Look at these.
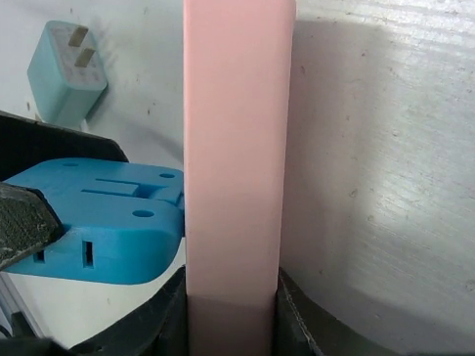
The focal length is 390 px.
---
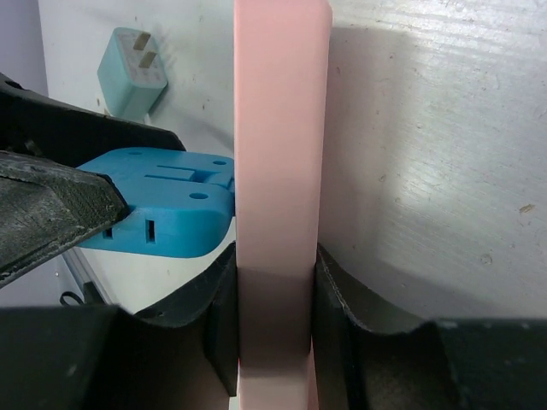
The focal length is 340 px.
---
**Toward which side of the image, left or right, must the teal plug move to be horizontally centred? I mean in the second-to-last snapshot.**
right

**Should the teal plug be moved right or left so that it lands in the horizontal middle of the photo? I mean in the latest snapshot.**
right

